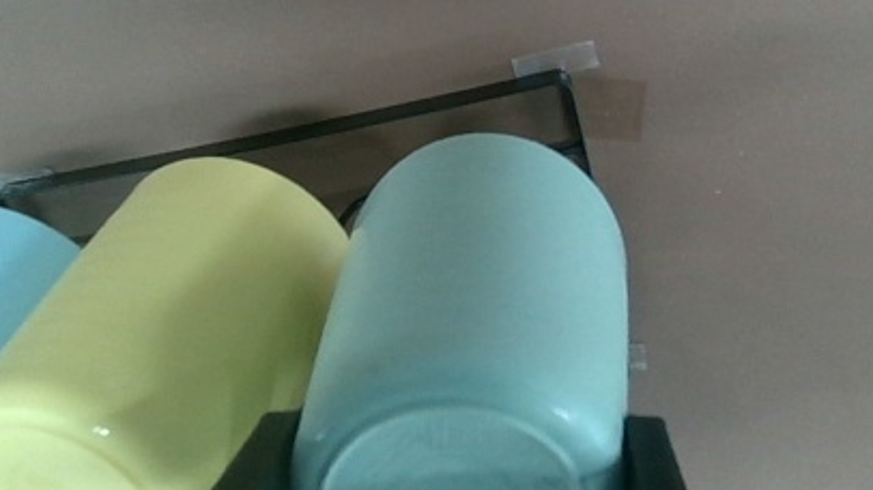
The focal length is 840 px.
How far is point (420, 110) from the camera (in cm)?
30.6
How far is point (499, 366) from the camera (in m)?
0.132
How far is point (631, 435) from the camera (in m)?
0.144
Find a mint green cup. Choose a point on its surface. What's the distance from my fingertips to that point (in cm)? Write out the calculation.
Where the fingertips would meet: pixel (468, 456), depth ≈ 16.4 cm
Mint green cup: pixel (465, 368), depth ≈ 13.1 cm
Ahead = object depth − fingertip depth = 13.1 − 16.4 = -3.3 cm
Right of the fingertips ≈ 0.2 cm
Down from the fingertips ≈ -2.6 cm
Total distance = √(ahead² + right² + down²) = √((-3.3)² + 0.2² + (-2.6)²) = 4.2 cm
